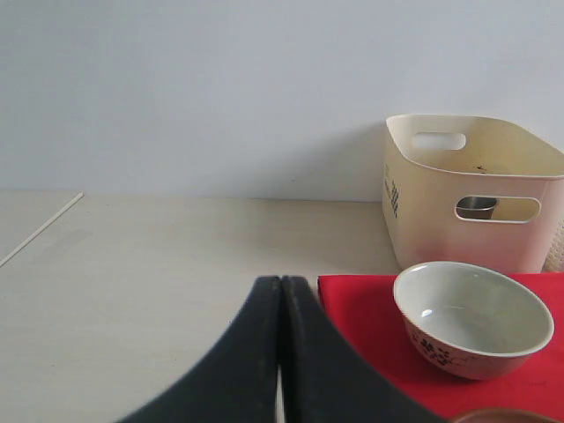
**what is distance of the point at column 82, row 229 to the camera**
0.584 meters, roughly.

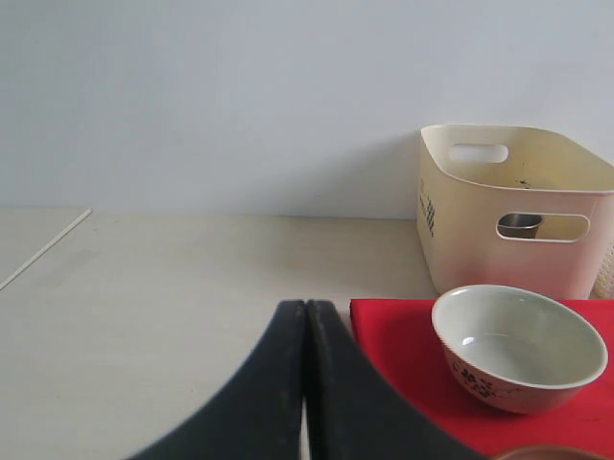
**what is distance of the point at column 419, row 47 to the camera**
0.551 meters, roughly.

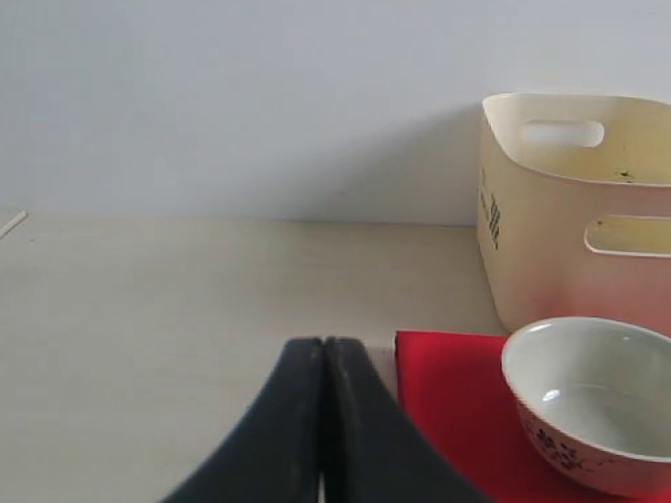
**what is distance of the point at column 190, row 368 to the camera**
0.481 meters, roughly.

